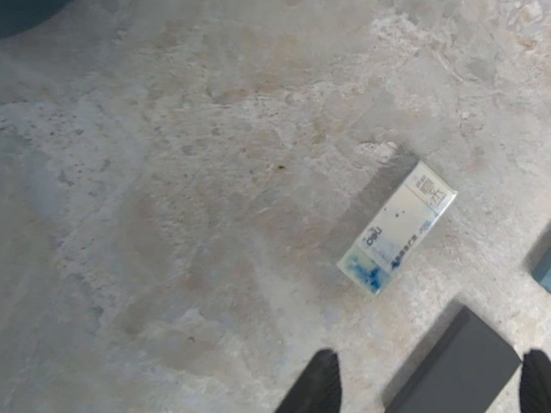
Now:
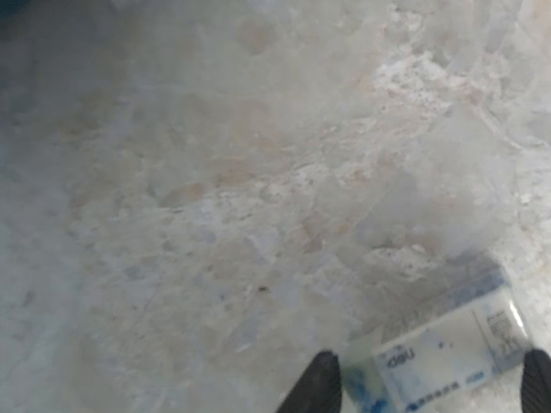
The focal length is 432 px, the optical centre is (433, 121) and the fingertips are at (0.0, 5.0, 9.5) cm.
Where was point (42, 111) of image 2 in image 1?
[138, 30]
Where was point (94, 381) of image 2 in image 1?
[146, 231]
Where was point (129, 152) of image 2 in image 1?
[196, 63]
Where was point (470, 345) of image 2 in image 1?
[422, 211]
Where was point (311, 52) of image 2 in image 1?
[329, 7]
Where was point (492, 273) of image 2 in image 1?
[441, 165]
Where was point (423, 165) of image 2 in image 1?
[399, 87]
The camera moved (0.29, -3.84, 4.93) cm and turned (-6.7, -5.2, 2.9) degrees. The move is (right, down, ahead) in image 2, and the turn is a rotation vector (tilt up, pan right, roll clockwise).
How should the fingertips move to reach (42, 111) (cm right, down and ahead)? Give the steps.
Match in image 1: (138, 30)
Lens distortion: small
Without the rotation = (138, 30) rotated by (6.7, 5.2, -2.9) degrees = (180, -4)
Parallax in x = 180 - 42 = 138 px
Pixels from centre = 180 - 433 = -253 px
Depth = (focal length * move right - pixels from centre * move ahead) / parallax = (432 * 0.29 - (-253) * 4.93) / 138 = (125.28 - (-1247.29)) / 138 = 1372.57 / 138 = 9.9 cm
Right of the camera = (x - centre x) * depth / focal length = (42 - 433) * 9.9 / 432 = -9.0 cm
Down from the camera = (y - centre y) * depth / focal length = (111 - 121) * 9.9 / 432 = -0.2 cm
Offset = (right, down, depth) - fingertips = (-9.0, -0.2, 9.9) - (0.0, 5.0, 9.5) = (-9.0, -5.2, 0.4) cm
Would the fingertips close on that exact spot? no
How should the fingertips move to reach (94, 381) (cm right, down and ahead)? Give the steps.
Match in image 1: (146, 231)
Lens distortion: small
Without the rotation = (146, 231) rotated by (6.7, 5.2, -2.9) degrees = (209, 187)
Parallax in y = 187 - 381 = -194 px
Pixels from centre = 187 - 121 = 66 px
Depth = (focal length * move down - pixels from centre * move ahead) / parallax = (432 * (-3.84) - 66 * 4.93) / (-194) = (-1658.88 - 325.38) / (-194) = -1984.26 / (-194) = 10.2 cm
Right of the camera ~ -8.0 cm
Down from the camera ~ 5.8 cm
Offset = (right, down, depth) - fingertips = (-8.0, 5.8, 10.2) - (0.0, 5.0, 9.5) = (-8.0, 0.8, 0.7) cm
Would the fingertips close on that exact spot? no
